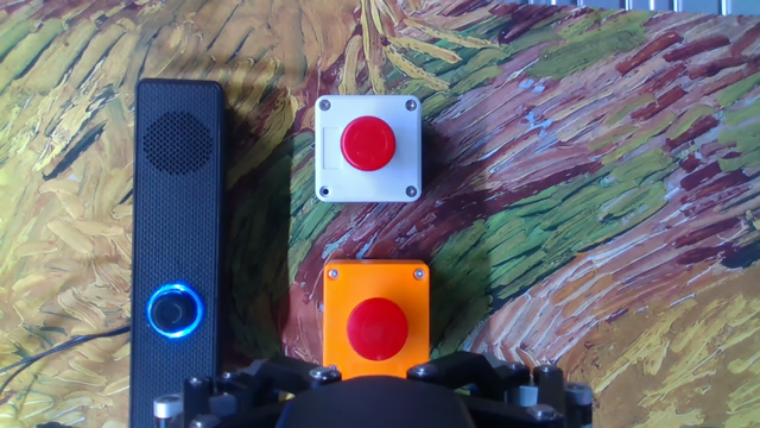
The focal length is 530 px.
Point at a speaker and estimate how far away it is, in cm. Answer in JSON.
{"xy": [181, 105], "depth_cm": 36.9}
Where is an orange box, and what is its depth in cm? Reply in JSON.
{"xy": [375, 289], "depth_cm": 36.3}
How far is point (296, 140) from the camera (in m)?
0.426
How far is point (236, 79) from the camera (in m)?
0.423
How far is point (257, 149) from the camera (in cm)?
42.5
